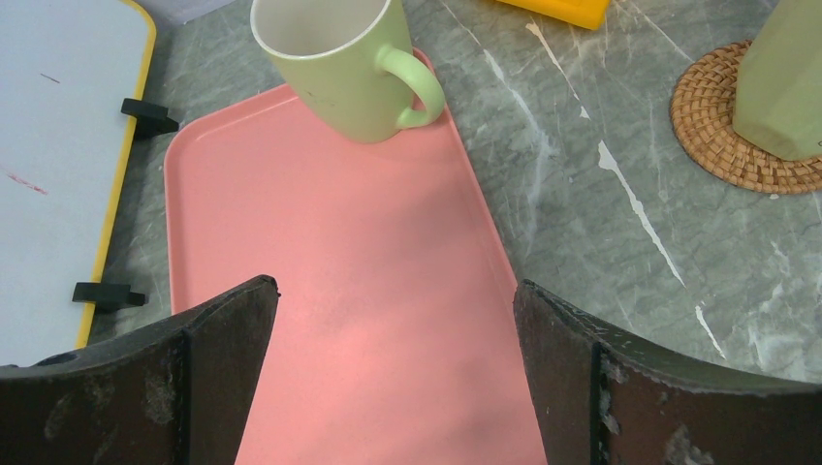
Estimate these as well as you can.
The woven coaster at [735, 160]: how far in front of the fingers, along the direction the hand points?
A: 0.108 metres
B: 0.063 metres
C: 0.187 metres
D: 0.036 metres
A: 0.108 metres
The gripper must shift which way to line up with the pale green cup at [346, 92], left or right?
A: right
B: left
B: left
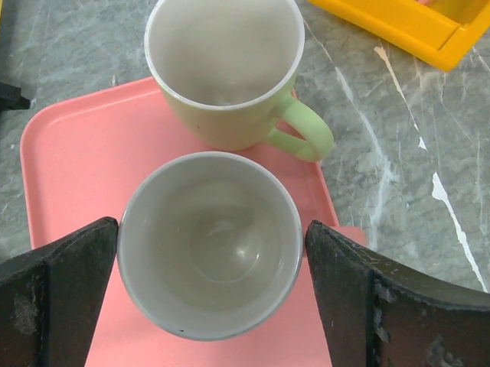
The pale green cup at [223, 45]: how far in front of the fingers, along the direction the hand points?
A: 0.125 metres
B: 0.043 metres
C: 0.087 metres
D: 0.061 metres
A: 0.125 metres
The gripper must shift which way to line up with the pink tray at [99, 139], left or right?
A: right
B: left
B: left
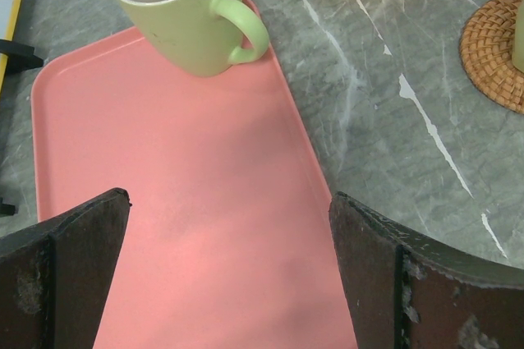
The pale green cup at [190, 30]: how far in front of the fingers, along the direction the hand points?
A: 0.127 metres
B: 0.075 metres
A: 0.127 metres
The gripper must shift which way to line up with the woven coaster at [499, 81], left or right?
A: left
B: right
B: right
